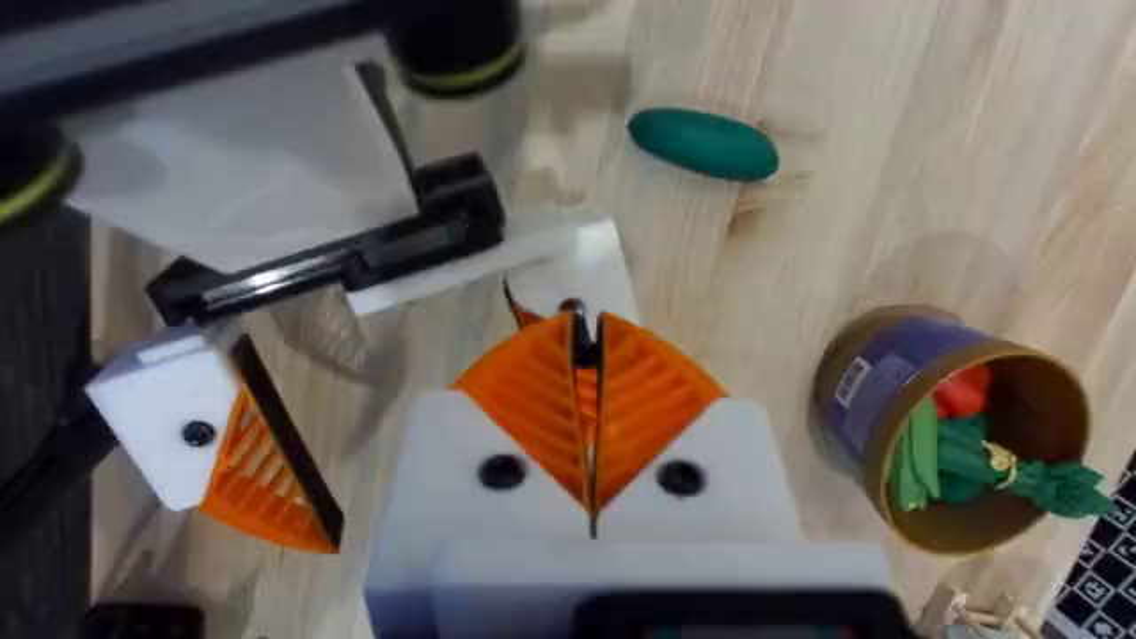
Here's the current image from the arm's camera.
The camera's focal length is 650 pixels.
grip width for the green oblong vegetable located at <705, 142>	1.2 in
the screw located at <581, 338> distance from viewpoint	8.1 in
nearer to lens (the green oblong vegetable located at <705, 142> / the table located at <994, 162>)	the green oblong vegetable
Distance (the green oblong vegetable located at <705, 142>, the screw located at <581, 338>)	7.8 in
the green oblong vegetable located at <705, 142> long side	3.5 in
